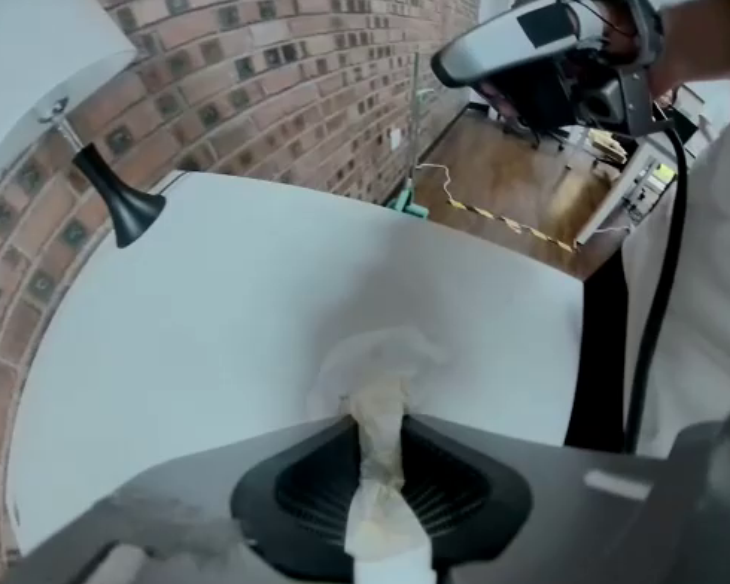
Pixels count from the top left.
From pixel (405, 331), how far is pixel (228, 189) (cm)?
roughly 25.6cm
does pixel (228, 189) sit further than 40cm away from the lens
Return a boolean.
false
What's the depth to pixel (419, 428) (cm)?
roughly 8.7cm
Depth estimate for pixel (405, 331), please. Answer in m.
roughly 0.126m
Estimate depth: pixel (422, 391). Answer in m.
roughly 0.109m
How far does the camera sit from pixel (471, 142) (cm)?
roughly 164.3cm
